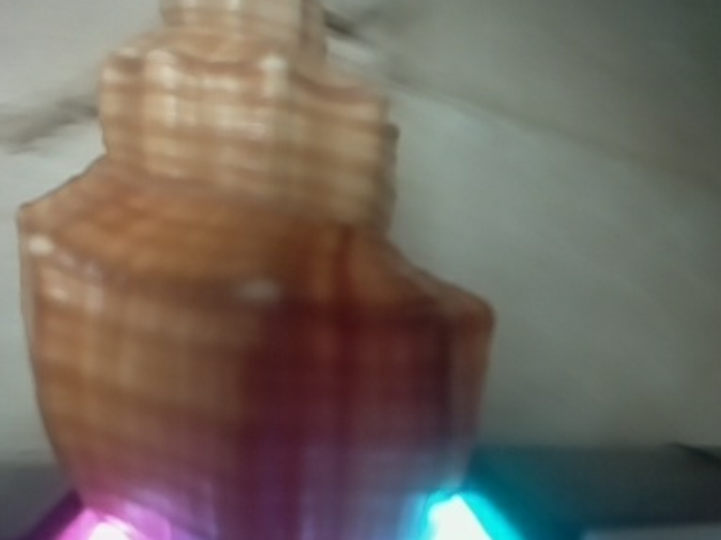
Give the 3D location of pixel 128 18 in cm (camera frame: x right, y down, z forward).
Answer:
(-2.8, -3.1, 7.3)

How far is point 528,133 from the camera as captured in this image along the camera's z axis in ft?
0.26

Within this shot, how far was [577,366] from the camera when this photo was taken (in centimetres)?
7.7

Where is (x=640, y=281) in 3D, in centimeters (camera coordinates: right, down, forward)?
(3.3, 0.1, 7.9)

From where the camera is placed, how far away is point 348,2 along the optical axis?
0.252 ft

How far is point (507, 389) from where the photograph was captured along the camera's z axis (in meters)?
0.08

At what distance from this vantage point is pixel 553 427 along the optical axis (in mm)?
76

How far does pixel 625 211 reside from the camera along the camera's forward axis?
79 mm

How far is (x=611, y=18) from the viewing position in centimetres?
8.1

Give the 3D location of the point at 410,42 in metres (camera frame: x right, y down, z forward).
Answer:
(0.006, -0.027, 0.077)

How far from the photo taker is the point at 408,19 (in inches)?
3.04

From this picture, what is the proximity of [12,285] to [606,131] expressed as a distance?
0.242 feet

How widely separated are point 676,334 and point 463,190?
31 millimetres

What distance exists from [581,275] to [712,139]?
24mm

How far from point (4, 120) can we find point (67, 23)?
0.047ft

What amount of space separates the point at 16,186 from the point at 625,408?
7.7 cm

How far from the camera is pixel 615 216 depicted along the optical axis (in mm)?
79

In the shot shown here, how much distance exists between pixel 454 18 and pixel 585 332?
41 millimetres
